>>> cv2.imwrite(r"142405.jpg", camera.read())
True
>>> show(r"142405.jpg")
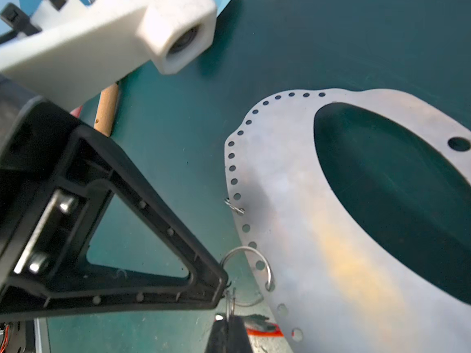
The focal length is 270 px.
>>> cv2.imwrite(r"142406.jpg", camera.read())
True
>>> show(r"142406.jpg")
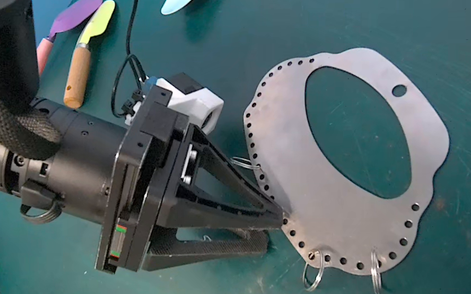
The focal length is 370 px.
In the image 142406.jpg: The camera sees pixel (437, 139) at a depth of 218 mm.
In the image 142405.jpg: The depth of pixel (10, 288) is 93 mm.
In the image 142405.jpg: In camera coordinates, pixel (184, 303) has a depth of 128 mm.
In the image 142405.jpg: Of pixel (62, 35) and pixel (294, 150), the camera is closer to pixel (62, 35).
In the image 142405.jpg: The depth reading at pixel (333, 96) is 181 mm.
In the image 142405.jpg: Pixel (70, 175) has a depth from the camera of 99 mm.
